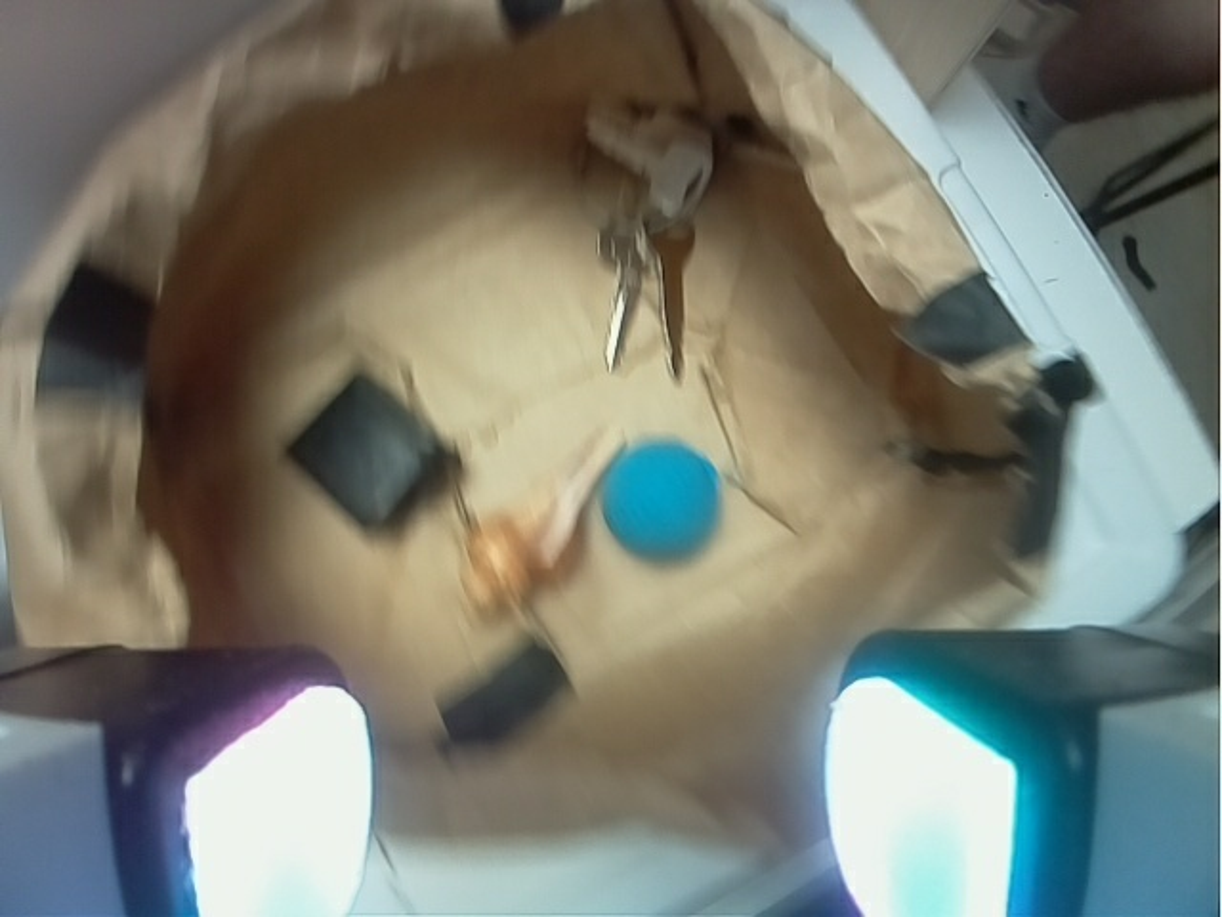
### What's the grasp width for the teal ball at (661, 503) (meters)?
0.040 meters

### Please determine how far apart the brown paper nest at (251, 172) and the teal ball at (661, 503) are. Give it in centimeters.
Around 16.5 centimeters, point to point.

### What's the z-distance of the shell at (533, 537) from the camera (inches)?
Roughly 8.9 inches from the viewpoint.

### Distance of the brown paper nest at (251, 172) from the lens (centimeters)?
18.5 centimeters.

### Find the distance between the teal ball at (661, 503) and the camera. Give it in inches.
8.3 inches, roughly.

